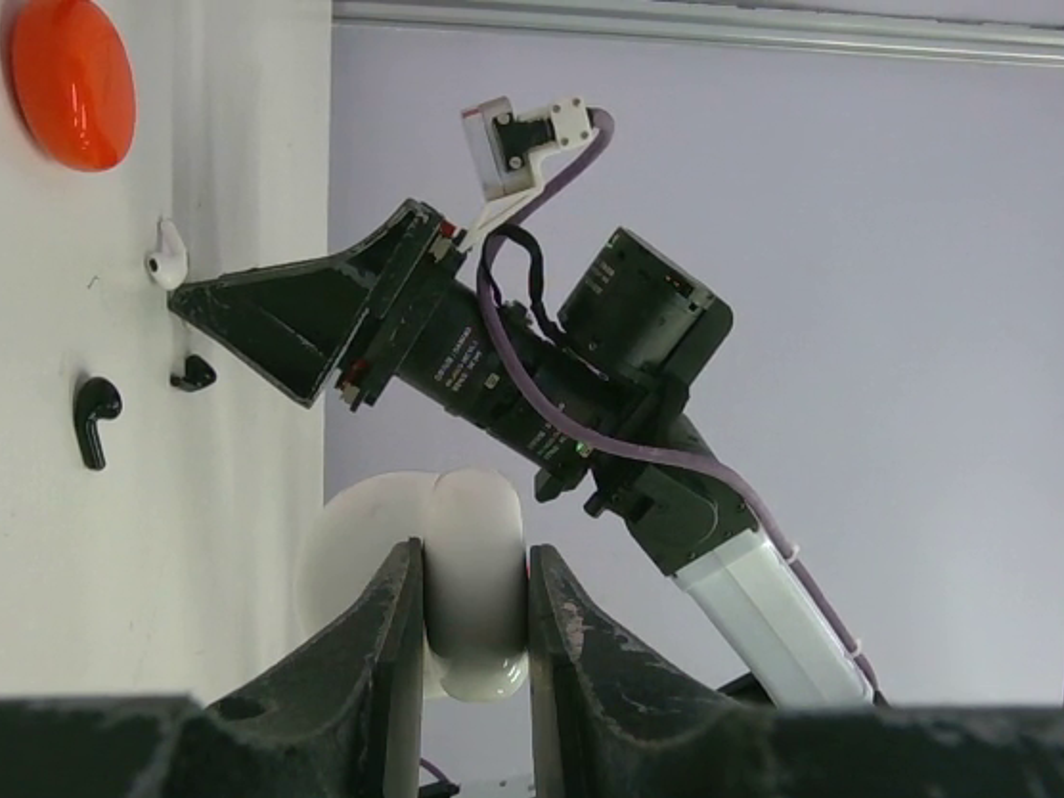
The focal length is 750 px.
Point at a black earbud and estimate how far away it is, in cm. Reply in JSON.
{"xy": [96, 402], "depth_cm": 25.5}
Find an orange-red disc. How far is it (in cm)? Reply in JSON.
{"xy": [75, 87], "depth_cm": 21.1}
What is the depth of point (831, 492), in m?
0.855
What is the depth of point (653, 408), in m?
0.365
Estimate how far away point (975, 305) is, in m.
0.838
